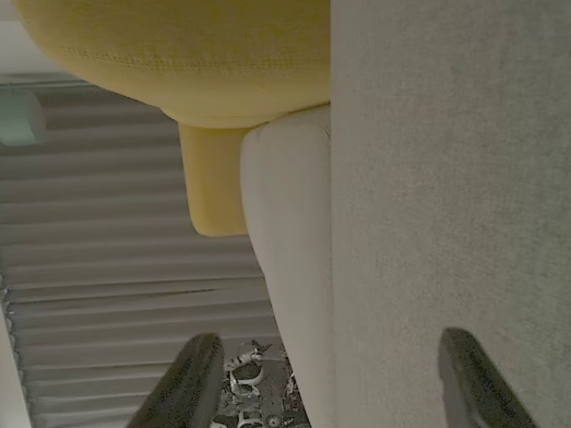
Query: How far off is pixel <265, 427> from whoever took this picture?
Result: About 359.3 cm.
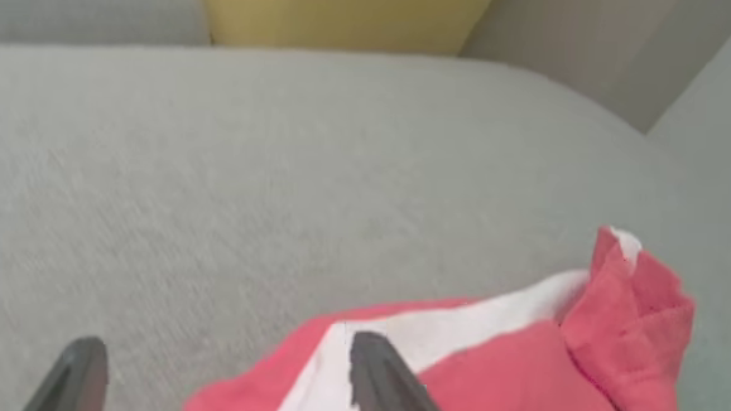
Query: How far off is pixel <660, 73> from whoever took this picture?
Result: About 82.7 cm.
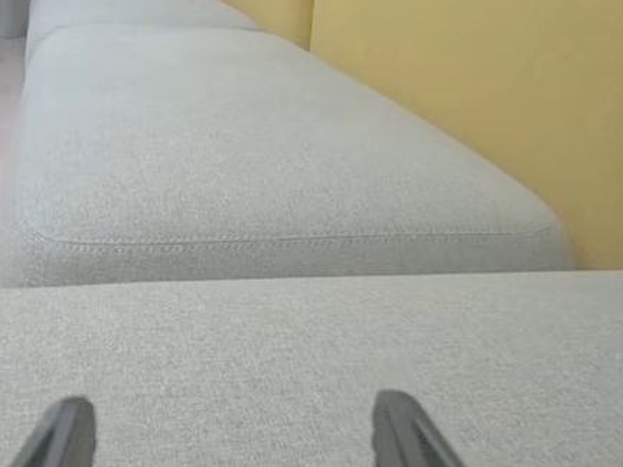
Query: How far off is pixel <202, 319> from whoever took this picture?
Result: About 39.8 cm.
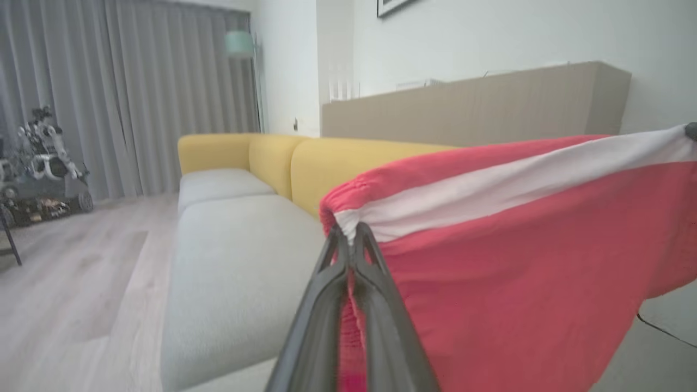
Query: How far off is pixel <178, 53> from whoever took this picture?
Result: About 295.3 cm.
